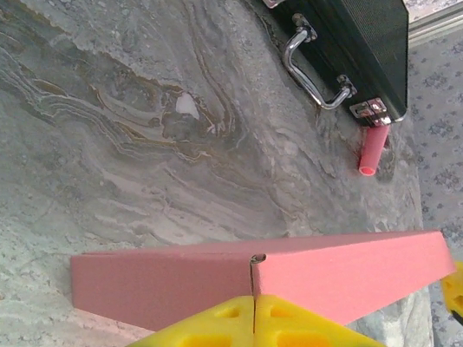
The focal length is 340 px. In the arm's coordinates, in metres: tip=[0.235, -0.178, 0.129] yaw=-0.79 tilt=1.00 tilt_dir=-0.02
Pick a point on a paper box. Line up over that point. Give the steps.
Paper box: at (173, 278)
Where the gripper would land: (158, 299)
Error right in the picture ≈ 0.001 m
Error up in the picture ≈ 0.008 m
Picture right, in the arm's axes = (cos(yaw), sin(yaw)) = (cos(-0.79), sin(-0.79)) = (0.704, -0.710)
Picture up, in the arm's axes = (-sin(yaw), cos(yaw)) = (0.710, 0.704)
Move = error right × picture right + error up × picture up = 0.001 × (0.704, -0.710) + 0.008 × (0.710, 0.704) = (0.006, 0.005) m
Goal = tip + move = (0.235, -0.178) + (0.006, 0.005) = (0.241, -0.173) m
Distance to move = √(0.006² + 0.005²) = 0.008 m
Lined up already (within 0.02 m)? 0.008 < 0.02, so yes
